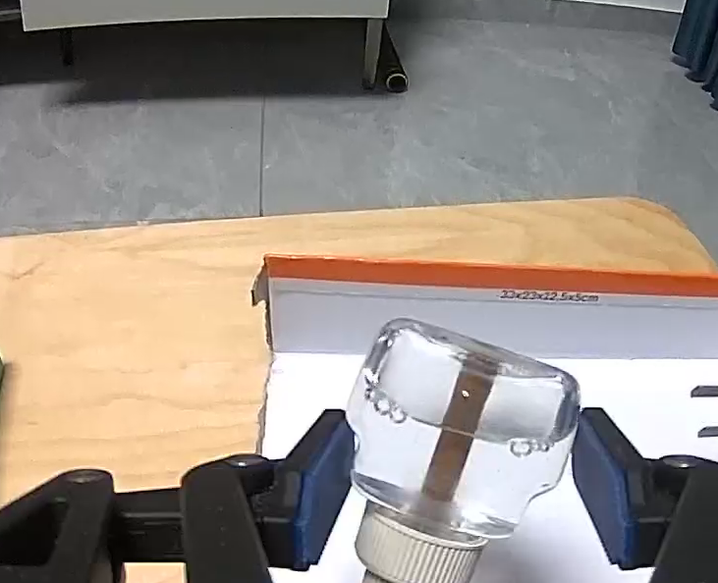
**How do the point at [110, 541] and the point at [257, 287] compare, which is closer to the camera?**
point at [110, 541]

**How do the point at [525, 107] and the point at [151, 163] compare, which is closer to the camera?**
point at [151, 163]

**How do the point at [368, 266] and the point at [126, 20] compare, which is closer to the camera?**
point at [368, 266]

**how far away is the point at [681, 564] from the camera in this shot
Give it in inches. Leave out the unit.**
2.9

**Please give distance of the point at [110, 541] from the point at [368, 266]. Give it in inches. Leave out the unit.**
7.7

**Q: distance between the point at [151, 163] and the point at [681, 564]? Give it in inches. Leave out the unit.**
44.8

